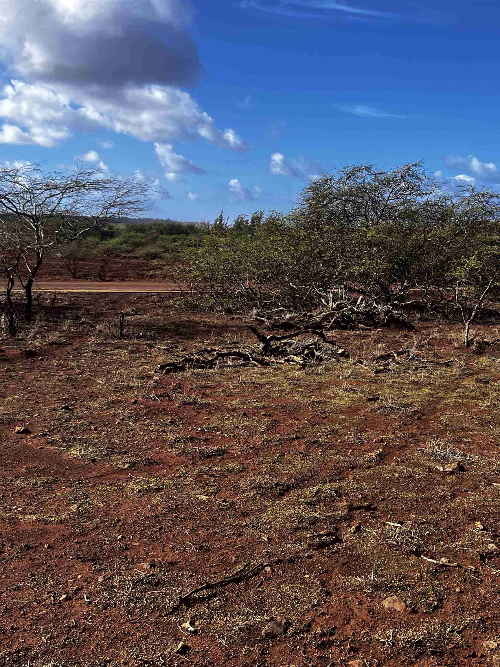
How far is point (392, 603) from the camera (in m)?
2.955
